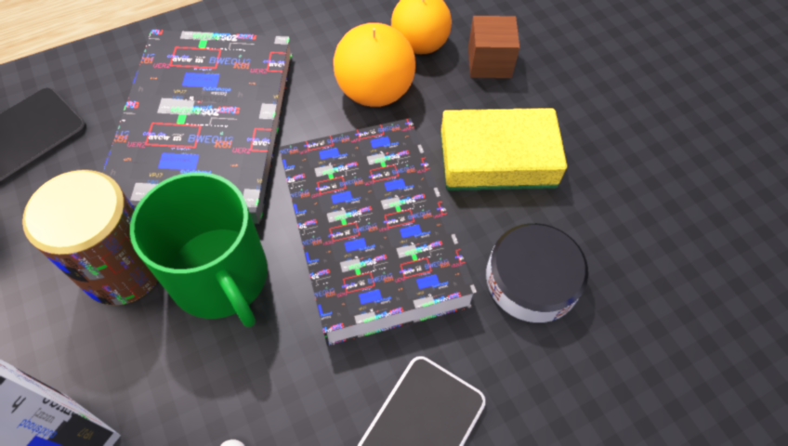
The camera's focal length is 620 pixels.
> Is the gap between the camera and the book @ 374,231 smaller than 90 cm? Yes or no?
yes
> Going by depth from the camera, is the surface at 127,95 the nearer one relative to the can @ 536,272? Yes or no?
no
> What's the straight distance from the book @ 374,231 over to the surface at 193,310? [centimetres] A rough figure will do.
17
> What is the true 3D distance from the can @ 536,272 to the block @ 492,46? [centimetres] A rough figure will do.
25
> Give the depth of the sponge @ 502,150 relative to the camera. [centimetres] A rough figure will do.
59
